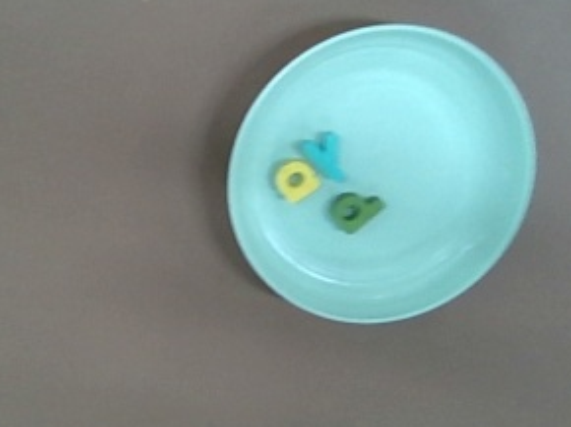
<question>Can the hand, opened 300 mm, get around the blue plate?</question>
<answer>yes</answer>
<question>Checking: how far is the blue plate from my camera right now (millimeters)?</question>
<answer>495 mm</answer>
